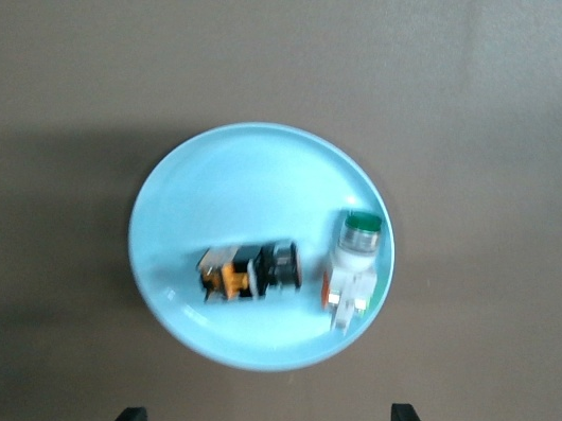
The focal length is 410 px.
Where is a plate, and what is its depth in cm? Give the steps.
Location: (253, 182)
Edges: (129, 247), (393, 247)
Span in the image = 393 − 129 = 264 px
Actual span ≈ 18.5 cm
Distance from the camera = focal length × actual span ÷ span in the image = 410 × 18.5 ÷ 264 = 28.7 cm
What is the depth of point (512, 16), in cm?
23.6
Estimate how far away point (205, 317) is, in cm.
32.4
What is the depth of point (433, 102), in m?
0.257
